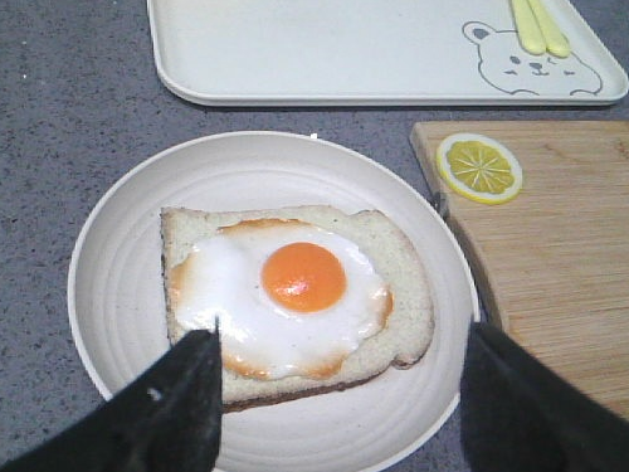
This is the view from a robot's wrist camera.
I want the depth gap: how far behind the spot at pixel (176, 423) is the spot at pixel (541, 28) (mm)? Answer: 439
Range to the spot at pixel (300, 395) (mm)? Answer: 288
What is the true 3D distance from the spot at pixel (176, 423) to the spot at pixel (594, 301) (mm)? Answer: 311
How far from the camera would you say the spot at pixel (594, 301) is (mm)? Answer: 346
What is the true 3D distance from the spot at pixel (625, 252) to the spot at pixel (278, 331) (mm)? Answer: 228
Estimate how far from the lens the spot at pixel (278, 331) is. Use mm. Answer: 286
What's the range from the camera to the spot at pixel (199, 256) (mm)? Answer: 298
